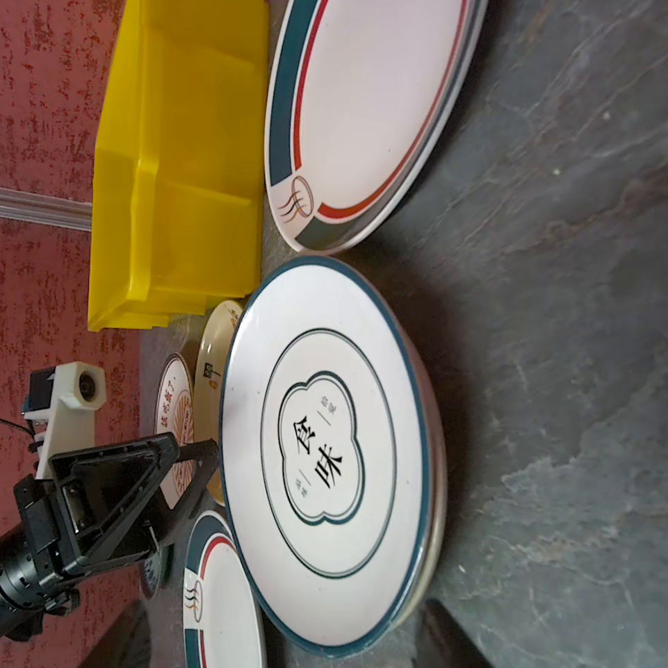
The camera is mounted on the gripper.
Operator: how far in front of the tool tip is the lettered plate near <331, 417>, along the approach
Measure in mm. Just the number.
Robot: 137
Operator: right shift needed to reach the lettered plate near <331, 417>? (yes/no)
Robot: yes
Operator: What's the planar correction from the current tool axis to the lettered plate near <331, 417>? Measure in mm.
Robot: 31 right, then 41 down
